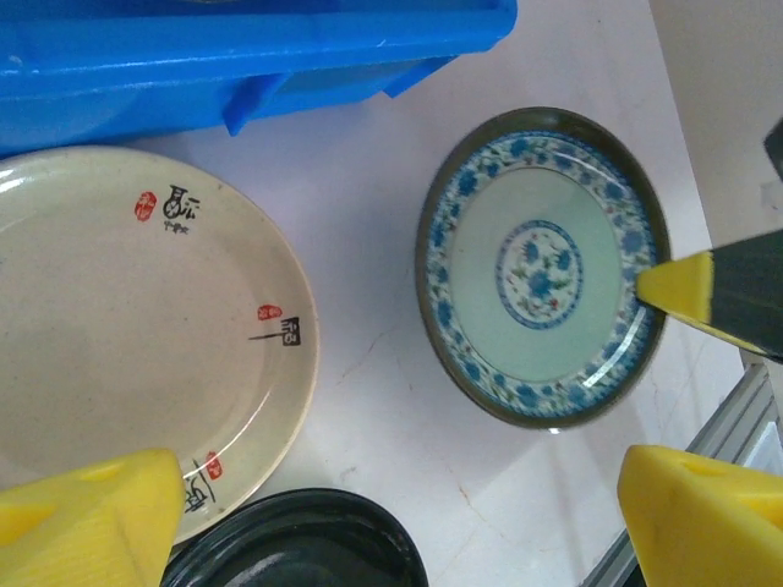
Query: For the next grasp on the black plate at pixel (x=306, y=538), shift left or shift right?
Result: Left
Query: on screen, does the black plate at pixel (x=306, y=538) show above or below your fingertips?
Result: Below
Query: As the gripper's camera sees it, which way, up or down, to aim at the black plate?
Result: Down
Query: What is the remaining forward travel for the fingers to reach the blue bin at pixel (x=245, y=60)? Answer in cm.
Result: 8.0 cm
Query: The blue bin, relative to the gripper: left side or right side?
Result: Left
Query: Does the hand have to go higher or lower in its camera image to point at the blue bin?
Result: Up
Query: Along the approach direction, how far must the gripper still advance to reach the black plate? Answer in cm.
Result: 7.3 cm
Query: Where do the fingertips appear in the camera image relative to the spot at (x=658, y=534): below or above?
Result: Above
